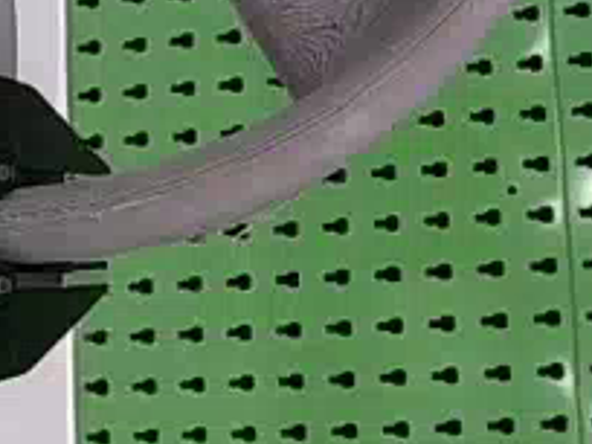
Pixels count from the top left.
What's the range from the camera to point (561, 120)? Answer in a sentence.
As far as I can tell, point (561, 120) is 58.3cm from the camera.
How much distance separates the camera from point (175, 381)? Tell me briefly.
Point (175, 381) sits 63.4cm from the camera.
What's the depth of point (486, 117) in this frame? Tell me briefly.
In camera coordinates, point (486, 117) has a depth of 60.9cm.
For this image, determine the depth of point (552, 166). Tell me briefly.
Looking through the camera, point (552, 166) is about 58.3cm away.
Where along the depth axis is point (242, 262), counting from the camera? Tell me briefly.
In camera coordinates, point (242, 262) has a depth of 63.1cm.
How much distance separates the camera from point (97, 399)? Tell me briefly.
The depth of point (97, 399) is 64.6cm.
